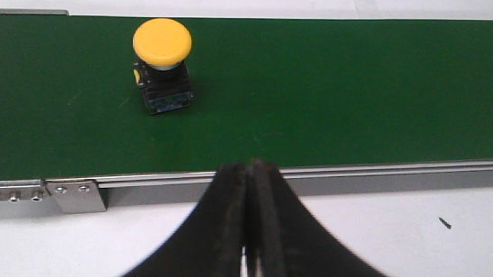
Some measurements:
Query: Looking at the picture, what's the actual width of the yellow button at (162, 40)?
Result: roughly 3.7 cm
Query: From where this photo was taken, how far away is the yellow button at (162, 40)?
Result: It's 28.6 cm away.
